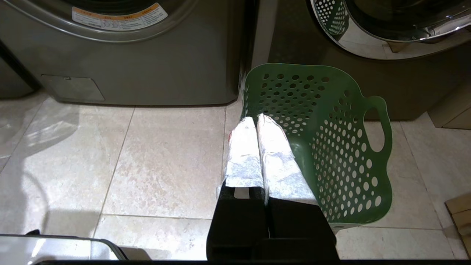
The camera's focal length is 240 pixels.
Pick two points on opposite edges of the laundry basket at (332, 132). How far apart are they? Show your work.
True size ≈ 38.5 cm
Edges: (277, 63), (390, 204)
Size in pixels = √((390 − 277)² + (204 − 63)²) = 181 px
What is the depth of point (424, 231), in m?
0.685
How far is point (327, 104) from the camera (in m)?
0.659
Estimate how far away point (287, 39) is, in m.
0.618
